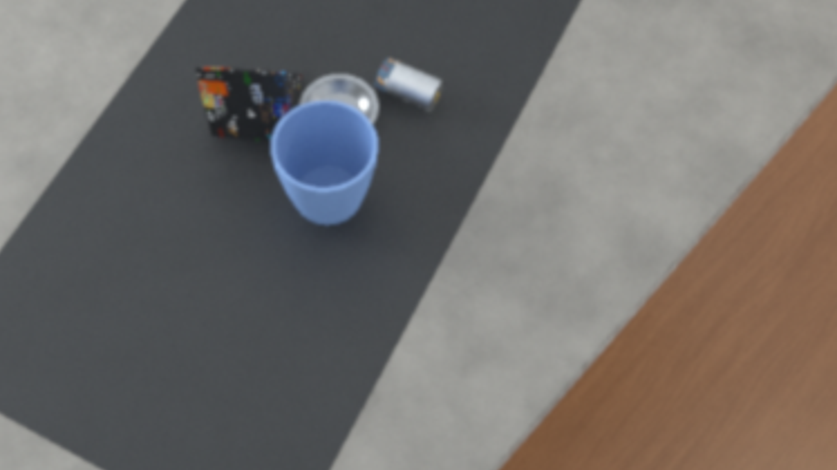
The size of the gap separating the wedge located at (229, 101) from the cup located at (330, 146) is 0.02 m.
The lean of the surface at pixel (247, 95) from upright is 0°.
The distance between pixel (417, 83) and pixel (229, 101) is 0.19 m.
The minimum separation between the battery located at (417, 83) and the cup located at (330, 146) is 0.09 m.
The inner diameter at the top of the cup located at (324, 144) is 0.09 m.
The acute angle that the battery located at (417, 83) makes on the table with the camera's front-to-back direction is 66°.
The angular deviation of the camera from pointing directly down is 27°.
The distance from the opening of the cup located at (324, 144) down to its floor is 0.09 m.
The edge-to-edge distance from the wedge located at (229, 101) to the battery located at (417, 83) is 0.08 m.
